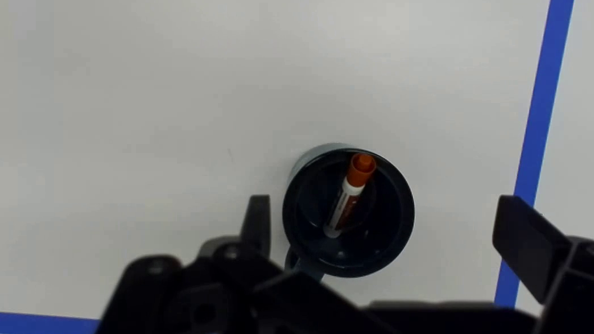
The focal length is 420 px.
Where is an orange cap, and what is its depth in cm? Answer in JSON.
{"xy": [361, 168], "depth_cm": 30.2}
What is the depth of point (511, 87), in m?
0.406
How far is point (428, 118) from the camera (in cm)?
40.7
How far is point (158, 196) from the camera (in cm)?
40.7
